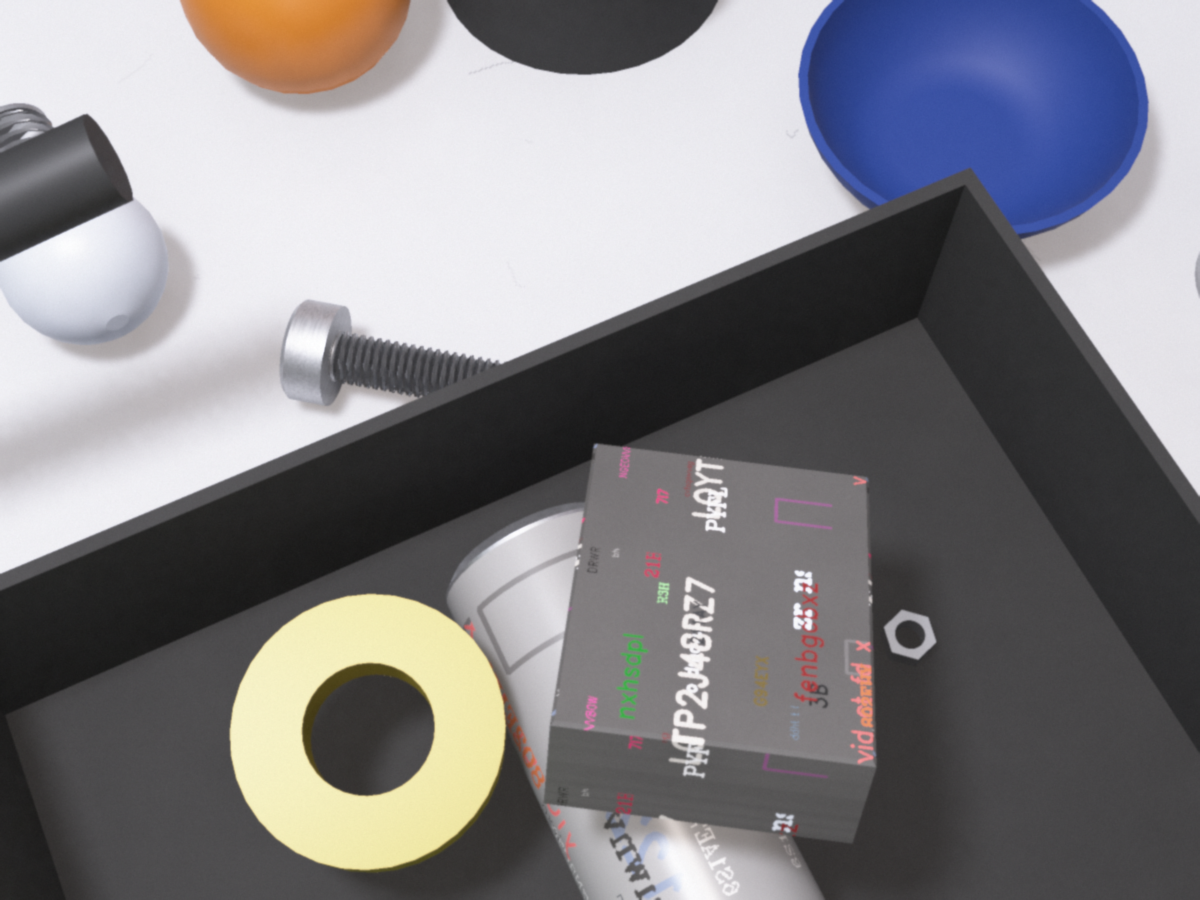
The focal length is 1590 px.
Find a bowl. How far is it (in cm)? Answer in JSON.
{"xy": [976, 101], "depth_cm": 52.8}
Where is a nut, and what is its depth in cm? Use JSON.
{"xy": [913, 624], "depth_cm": 44.8}
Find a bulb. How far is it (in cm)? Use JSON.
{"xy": [84, 263], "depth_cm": 45.5}
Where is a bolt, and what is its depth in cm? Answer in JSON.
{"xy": [360, 361], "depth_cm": 46.9}
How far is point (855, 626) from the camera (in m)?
0.354
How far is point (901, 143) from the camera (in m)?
0.521
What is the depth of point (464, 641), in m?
0.391
